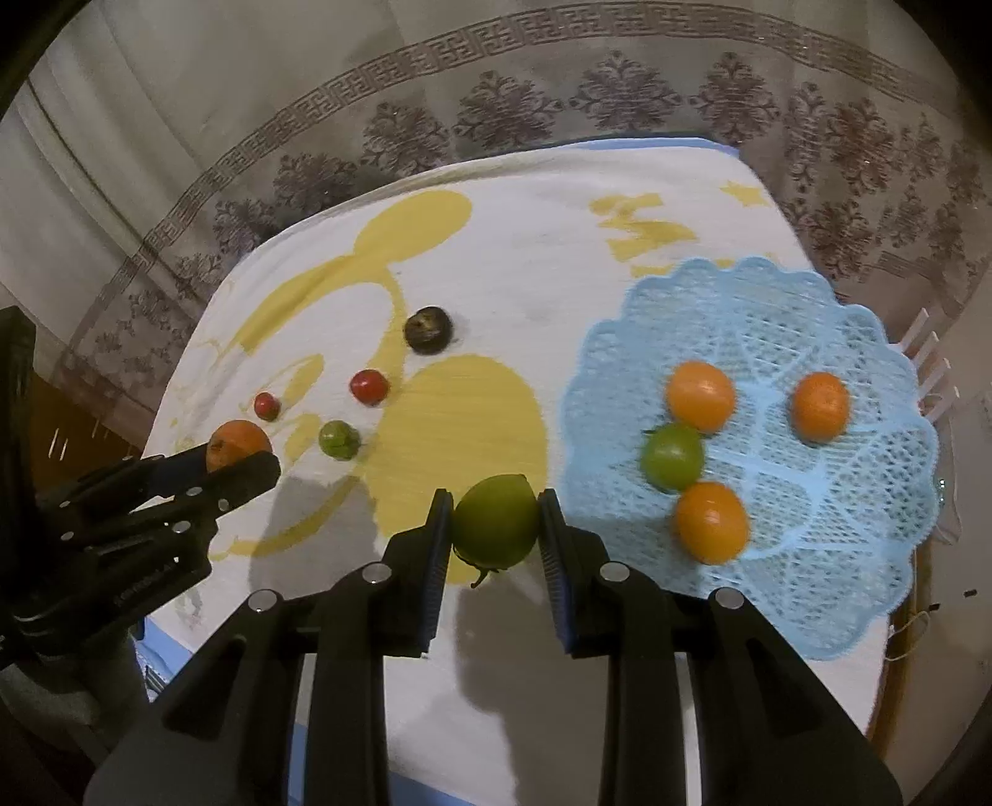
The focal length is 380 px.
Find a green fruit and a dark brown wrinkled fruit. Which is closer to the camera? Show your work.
Green fruit: pixel (673, 457), depth ≈ 16.7 cm
Dark brown wrinkled fruit: pixel (428, 328), depth ≈ 27.6 cm
Compare the depths: 16.7 < 27.6
Closer to the camera: green fruit
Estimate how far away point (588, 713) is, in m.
0.146
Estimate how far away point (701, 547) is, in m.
0.149
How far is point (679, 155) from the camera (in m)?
0.303
